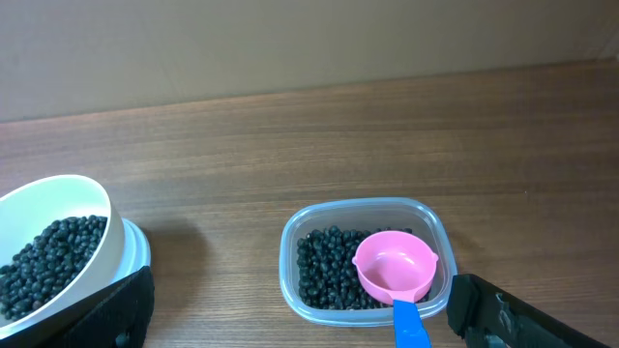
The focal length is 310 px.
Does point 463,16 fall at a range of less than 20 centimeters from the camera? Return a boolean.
False
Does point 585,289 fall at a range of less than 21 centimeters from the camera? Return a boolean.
False
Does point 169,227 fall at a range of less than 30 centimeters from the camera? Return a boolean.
False
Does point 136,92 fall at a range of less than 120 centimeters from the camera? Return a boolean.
True
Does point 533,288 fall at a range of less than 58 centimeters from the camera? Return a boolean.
True
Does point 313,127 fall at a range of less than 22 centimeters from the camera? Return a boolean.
False
